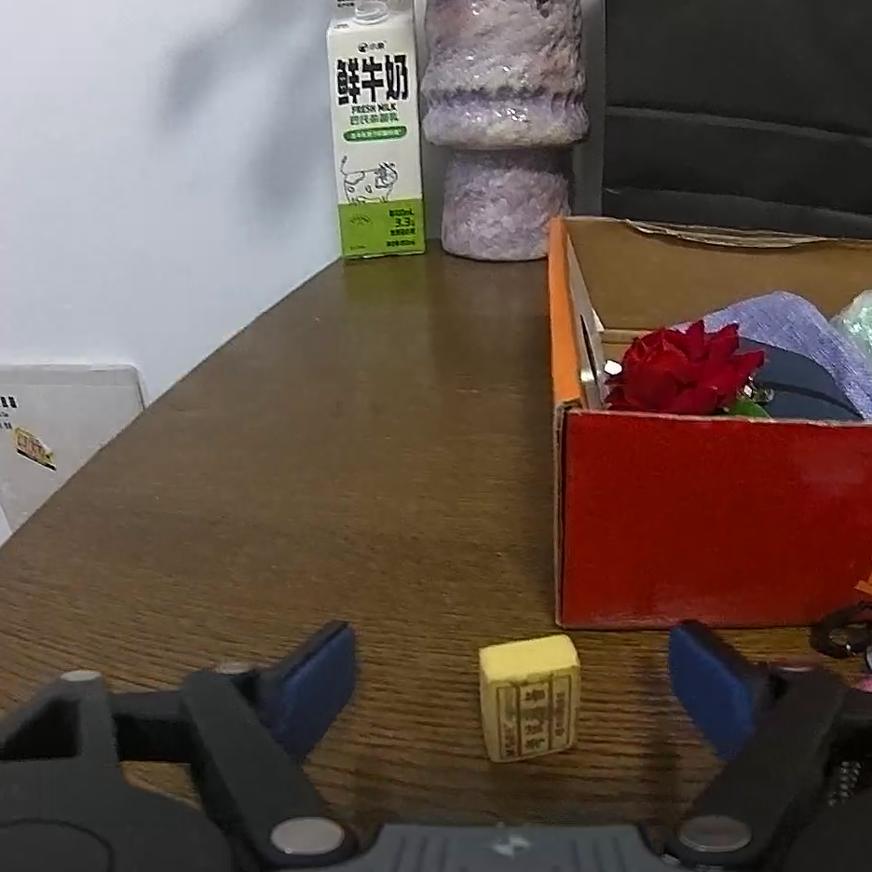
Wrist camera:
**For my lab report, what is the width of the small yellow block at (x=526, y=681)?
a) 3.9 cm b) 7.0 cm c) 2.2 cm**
c

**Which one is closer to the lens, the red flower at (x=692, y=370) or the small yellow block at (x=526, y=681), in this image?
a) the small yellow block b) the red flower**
a

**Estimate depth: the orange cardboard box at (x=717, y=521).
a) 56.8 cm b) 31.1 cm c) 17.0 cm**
c

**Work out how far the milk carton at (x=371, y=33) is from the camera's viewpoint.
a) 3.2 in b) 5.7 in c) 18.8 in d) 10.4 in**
c

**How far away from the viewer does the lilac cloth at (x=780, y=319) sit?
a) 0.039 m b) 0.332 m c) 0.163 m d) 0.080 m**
b

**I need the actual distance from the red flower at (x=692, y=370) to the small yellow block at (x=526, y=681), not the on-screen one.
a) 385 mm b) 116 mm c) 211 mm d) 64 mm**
b

